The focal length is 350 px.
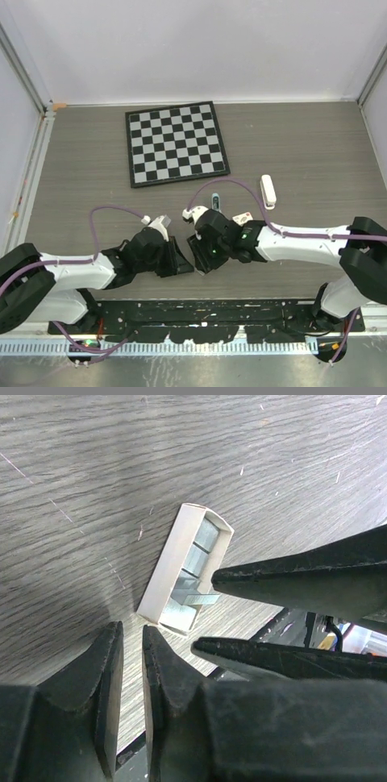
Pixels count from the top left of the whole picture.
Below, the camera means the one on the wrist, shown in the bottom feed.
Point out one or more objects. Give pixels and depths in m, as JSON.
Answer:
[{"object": "staples", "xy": [194, 568], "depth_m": 0.168}]

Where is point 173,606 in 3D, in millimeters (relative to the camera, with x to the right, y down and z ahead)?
(-10, 8, 157)

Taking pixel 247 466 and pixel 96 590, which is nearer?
pixel 96 590

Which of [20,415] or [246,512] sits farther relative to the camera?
[246,512]

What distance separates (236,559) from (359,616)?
8.1 cm

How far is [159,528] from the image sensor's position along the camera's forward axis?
0.498 feet

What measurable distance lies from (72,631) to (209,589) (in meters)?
0.074

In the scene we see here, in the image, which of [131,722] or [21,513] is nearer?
[21,513]

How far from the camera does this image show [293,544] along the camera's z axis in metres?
0.284

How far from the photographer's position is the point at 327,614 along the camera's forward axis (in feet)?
0.519

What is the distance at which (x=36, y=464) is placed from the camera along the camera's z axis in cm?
9.8

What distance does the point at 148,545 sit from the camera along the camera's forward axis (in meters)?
0.150

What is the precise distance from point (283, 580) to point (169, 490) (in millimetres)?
60

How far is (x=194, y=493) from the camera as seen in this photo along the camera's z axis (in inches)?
6.46

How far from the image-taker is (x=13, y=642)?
0.359 ft

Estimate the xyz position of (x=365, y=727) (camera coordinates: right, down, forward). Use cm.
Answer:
(1.5, 1.3, 3.4)

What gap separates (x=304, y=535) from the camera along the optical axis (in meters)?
0.297

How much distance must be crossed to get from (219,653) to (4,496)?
0.092m
